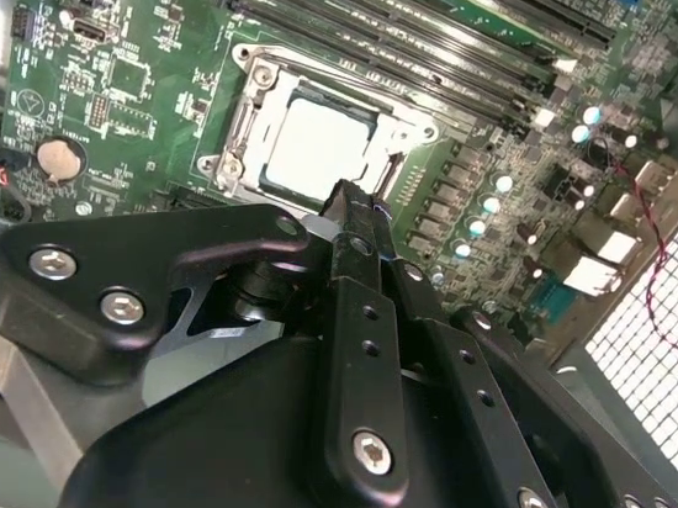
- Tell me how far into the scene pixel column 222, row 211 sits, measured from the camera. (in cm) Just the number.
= 10.2
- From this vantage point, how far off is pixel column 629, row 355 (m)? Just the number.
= 0.231
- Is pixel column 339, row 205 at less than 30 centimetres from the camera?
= Yes
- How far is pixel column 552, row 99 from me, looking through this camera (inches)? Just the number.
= 8.4
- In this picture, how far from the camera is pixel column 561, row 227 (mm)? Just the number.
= 265
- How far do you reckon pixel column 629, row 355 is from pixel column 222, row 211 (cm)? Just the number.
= 21.2
